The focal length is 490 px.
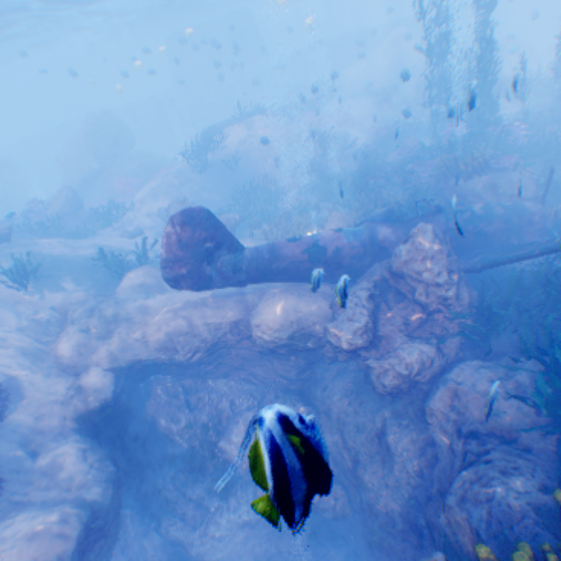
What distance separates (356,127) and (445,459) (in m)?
31.3

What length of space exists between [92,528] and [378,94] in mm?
41969

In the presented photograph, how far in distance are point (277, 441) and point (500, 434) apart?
7.13 meters

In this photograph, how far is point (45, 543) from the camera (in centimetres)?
804

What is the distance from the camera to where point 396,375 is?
10.2 metres

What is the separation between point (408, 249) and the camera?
35.4 feet

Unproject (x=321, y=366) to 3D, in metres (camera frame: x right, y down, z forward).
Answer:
(1.07, 2.38, 13.21)

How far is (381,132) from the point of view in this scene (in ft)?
113

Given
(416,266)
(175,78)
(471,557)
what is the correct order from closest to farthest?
1. (471,557)
2. (416,266)
3. (175,78)

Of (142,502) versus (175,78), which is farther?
(175,78)

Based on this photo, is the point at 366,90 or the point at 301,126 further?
the point at 366,90

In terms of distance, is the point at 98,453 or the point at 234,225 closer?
the point at 98,453

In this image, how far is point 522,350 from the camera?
9.46m

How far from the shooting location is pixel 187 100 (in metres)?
50.7

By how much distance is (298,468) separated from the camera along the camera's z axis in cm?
246

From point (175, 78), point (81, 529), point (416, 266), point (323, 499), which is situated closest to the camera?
point (81, 529)

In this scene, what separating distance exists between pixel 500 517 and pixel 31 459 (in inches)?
397

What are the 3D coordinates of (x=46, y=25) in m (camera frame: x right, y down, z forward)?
(-18.75, -20.02, 39.73)

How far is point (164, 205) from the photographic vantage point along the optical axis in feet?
82.5

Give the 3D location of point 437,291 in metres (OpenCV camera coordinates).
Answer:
(3.24, 0.30, 10.64)

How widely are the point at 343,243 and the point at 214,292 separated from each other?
3726 mm

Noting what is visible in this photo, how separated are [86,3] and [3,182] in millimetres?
15058

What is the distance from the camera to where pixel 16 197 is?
39.7m
